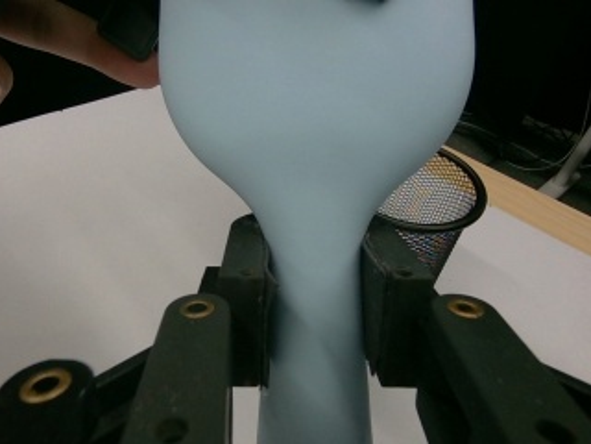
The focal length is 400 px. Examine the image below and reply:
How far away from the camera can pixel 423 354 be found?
2.94 inches

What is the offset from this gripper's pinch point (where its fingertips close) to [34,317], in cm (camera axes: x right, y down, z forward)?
(-17.4, 5.6, 14.0)

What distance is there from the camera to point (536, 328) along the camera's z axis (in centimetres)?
29.1

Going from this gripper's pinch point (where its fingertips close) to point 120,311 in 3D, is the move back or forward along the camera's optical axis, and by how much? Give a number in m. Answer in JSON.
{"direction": "forward", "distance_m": 0.150}

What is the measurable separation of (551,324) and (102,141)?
42.7 cm

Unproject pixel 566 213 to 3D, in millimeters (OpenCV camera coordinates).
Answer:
(280, -9, 431)

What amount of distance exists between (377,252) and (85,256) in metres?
0.274

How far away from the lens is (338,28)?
0.231 ft

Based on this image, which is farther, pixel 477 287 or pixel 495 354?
pixel 477 287

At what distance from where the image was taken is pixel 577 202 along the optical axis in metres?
1.548

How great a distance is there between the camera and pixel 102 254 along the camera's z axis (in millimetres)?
297

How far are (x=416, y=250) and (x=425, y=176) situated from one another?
7.3 centimetres

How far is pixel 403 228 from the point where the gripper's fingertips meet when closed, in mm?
112

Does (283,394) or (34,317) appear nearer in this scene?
(283,394)

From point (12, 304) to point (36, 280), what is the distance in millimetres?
22

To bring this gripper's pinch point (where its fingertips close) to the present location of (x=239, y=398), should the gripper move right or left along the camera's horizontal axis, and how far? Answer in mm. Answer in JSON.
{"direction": "left", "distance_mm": 35}

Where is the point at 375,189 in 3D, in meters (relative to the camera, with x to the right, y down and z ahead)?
(0.017, -0.007, 0.088)

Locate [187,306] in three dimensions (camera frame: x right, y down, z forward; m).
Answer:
(-0.019, 0.015, 0.069)

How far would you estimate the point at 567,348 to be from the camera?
0.923ft

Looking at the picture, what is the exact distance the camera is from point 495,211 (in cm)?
38.5

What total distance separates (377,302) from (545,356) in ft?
0.844

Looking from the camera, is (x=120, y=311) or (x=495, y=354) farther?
(x=120, y=311)

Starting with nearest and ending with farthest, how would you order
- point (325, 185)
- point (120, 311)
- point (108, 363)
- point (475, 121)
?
point (325, 185)
point (108, 363)
point (120, 311)
point (475, 121)

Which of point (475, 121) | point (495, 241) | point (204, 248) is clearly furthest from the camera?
point (475, 121)

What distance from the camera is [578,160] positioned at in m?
1.471

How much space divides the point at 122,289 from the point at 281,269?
223 mm

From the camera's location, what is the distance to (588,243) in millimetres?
401
